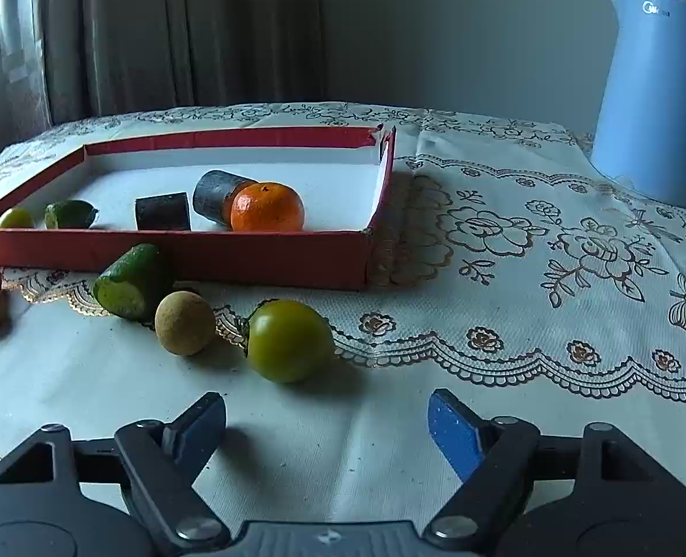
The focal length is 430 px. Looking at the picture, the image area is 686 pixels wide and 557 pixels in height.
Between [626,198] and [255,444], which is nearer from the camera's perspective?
[255,444]

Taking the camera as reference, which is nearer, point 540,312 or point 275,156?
point 540,312

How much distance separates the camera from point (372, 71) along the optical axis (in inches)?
46.20

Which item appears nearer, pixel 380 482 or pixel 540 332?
pixel 380 482

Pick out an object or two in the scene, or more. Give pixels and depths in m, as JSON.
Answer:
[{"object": "green tomato", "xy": [290, 340], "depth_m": 0.163}, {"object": "brown round fruit", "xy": [185, 322], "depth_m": 0.177}]

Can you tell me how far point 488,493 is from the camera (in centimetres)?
6.4

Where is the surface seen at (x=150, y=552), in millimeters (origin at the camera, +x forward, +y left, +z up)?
(47, 26, -38)

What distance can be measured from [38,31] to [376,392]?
2.976ft

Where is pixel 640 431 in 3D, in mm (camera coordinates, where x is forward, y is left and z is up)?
(145, -127, -63)

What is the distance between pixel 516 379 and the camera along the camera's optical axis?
175 millimetres

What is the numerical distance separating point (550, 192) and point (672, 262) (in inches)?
5.11

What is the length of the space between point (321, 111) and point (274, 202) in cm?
37.3

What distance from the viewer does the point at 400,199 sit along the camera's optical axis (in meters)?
0.320

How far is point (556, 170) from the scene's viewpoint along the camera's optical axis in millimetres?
396

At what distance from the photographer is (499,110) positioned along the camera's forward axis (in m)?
1.015

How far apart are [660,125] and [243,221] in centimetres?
40.5

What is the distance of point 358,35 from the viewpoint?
3.737 feet

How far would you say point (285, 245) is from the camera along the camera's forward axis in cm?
21.2
